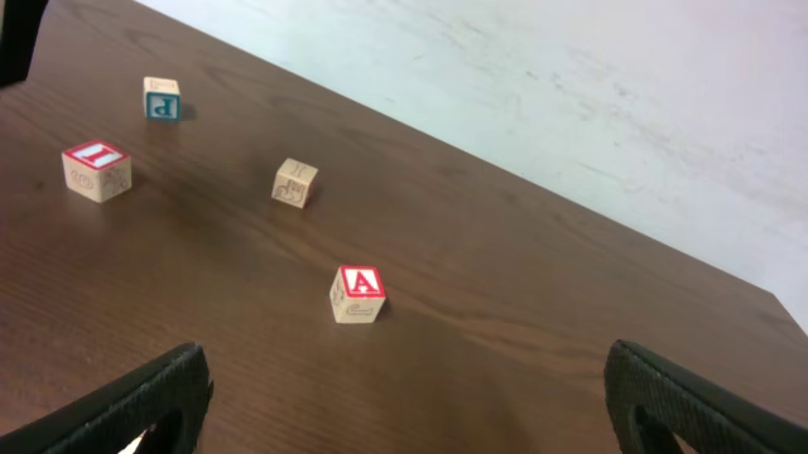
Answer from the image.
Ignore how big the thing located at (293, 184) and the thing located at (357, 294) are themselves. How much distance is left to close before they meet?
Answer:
0.096 meters
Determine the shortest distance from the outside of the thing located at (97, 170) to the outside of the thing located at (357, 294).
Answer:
0.175 meters
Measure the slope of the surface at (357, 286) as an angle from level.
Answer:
1 degree
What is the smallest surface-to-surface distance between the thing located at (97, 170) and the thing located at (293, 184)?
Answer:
0.108 meters
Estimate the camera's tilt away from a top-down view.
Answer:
55 degrees
